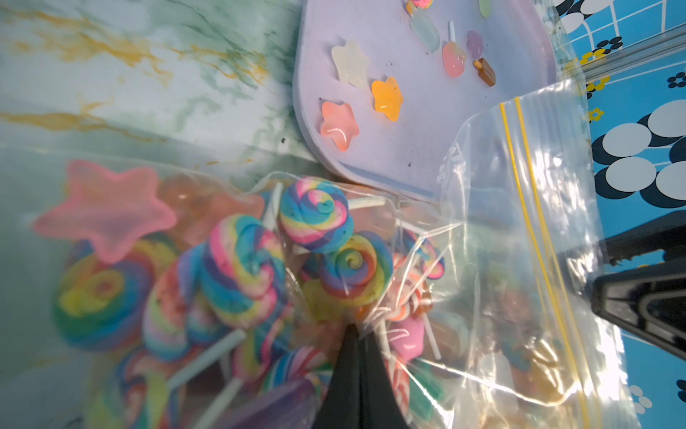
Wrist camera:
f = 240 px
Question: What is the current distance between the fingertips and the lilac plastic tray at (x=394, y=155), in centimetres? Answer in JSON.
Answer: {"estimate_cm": 9.0}

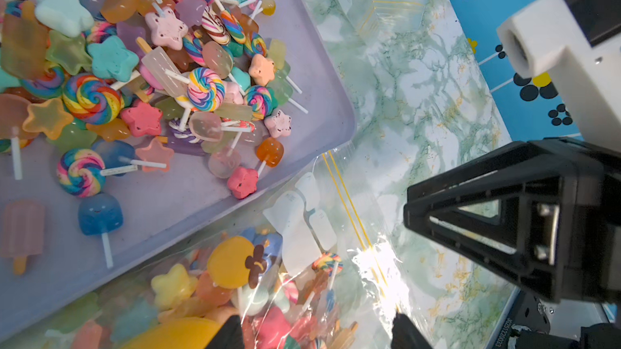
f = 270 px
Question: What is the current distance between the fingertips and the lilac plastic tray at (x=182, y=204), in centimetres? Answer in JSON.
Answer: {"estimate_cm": 13.6}

